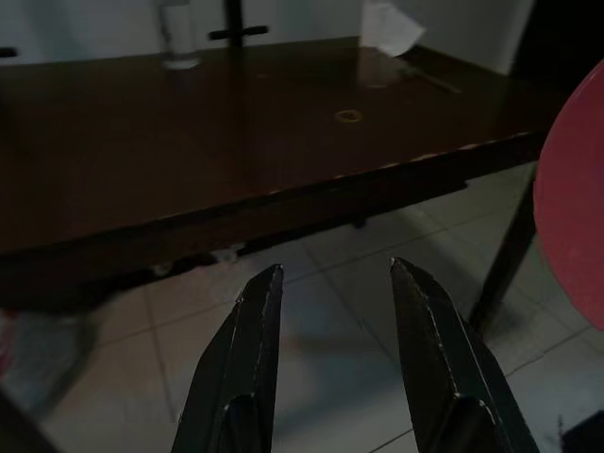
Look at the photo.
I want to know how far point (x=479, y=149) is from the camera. Roughly 20.6in from the viewpoint.
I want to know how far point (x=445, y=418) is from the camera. Roughly 2.8in from the viewpoint.
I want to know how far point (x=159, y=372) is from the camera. Roughly 40.1in from the viewpoint.
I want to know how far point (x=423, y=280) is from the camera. Roughly 3.7in from the viewpoint.
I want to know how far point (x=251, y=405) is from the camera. Roughly 2.7in from the viewpoint.
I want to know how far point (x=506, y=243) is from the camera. Roughly 34.1in from the viewpoint.
